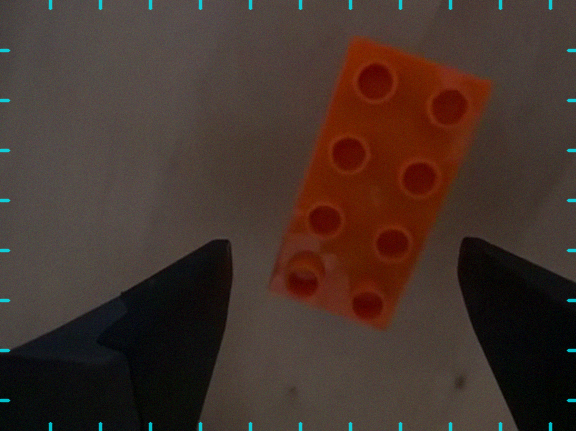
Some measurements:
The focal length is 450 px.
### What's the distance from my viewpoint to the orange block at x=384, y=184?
Roughly 3.7 inches.

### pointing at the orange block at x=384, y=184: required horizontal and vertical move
0.2 inches right and 0.9 inches up.

